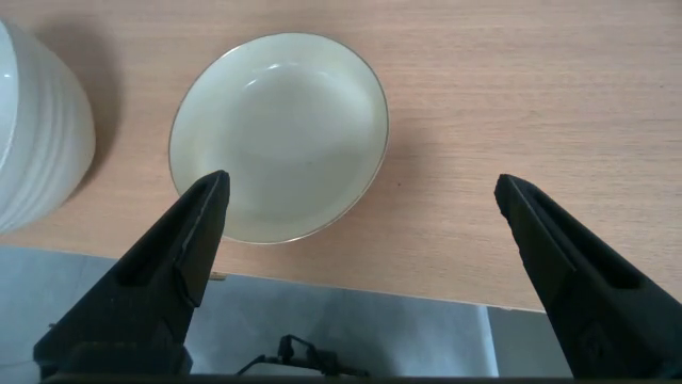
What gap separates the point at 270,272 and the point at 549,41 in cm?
27.2

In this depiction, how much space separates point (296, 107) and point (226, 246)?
0.119 metres

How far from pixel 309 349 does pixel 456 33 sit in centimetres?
84.2

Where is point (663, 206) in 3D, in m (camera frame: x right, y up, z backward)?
(0.205, -0.010, -0.219)

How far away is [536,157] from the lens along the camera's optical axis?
9.45 inches

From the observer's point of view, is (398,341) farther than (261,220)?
Yes

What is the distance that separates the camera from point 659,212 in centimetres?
21.8

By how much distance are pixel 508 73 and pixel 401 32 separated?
91 mm

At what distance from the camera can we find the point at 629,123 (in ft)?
0.789

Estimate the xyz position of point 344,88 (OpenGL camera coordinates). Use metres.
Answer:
(0.004, 0.080, -0.272)

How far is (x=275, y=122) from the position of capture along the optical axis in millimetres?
273

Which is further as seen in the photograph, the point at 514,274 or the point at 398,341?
the point at 398,341

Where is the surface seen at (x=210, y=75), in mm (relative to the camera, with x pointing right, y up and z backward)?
(-100, 89, -269)

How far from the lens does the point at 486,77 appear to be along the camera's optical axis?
0.869ft

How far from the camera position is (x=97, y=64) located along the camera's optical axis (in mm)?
315

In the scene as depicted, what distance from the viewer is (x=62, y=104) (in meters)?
0.225

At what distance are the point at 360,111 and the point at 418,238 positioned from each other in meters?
0.105

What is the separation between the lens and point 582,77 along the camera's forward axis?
0.839 feet

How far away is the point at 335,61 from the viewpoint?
0.269 m

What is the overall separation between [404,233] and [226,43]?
22.4 cm
